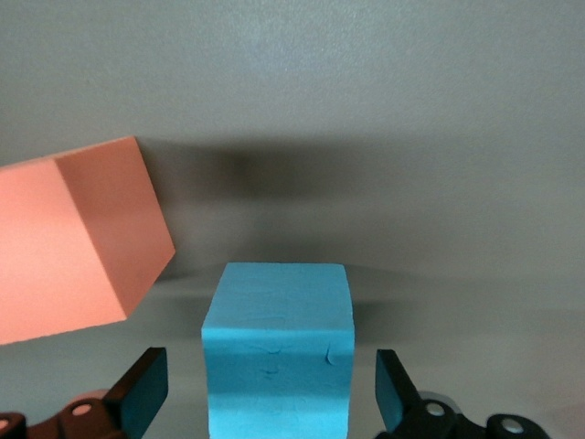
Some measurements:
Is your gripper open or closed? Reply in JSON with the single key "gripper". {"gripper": "open"}
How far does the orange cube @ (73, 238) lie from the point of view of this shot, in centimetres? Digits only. 11.9
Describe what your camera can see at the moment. I see two blocks on a plain grey surface, an orange one at the left edge and a light blue one near the bottom centre. The dark fingers of my gripper are at the bottom of the view, on either side of the blue block. Soft shadows stretch across the surface behind the blocks.
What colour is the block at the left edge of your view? The block at the left edge is orange.
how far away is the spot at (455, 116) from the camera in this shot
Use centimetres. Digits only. 16.4
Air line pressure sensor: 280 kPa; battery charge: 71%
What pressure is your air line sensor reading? My air line pressure sensor reads 280 kPa.
